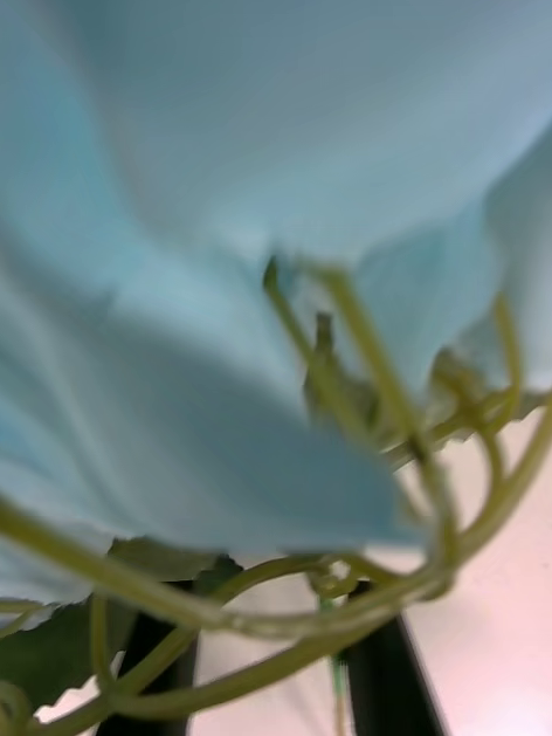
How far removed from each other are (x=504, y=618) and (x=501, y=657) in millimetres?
18

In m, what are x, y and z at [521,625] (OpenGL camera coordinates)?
(0.070, -0.074, -0.130)

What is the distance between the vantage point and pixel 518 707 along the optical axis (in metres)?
0.148

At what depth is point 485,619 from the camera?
0.424 ft

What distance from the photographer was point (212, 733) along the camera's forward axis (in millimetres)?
154

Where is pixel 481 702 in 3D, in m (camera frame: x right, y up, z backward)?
(0.066, -0.107, -0.146)

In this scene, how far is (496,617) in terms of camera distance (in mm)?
129

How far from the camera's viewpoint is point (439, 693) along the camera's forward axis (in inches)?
5.68

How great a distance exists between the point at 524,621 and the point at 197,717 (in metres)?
0.109

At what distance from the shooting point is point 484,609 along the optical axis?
0.418 ft

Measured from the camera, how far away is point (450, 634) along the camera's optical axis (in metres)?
0.132

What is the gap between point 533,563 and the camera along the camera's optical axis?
0.120m

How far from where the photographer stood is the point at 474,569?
0.389ft

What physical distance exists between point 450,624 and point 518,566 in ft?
0.088

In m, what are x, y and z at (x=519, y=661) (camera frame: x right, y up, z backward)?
(0.074, -0.089, -0.138)
